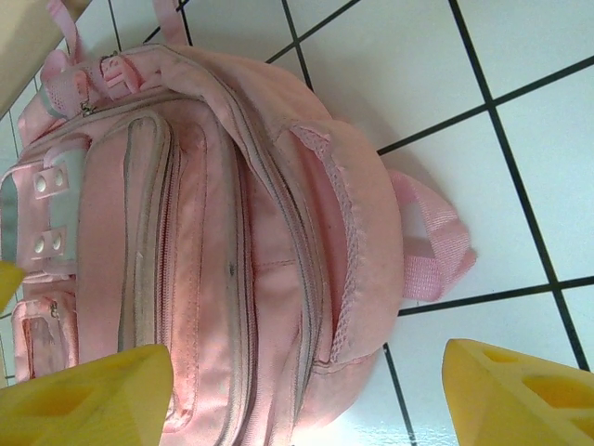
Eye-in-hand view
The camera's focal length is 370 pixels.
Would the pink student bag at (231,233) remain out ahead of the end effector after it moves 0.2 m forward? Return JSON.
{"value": false}

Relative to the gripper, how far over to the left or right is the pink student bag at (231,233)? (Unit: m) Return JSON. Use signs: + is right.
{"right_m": -0.04}

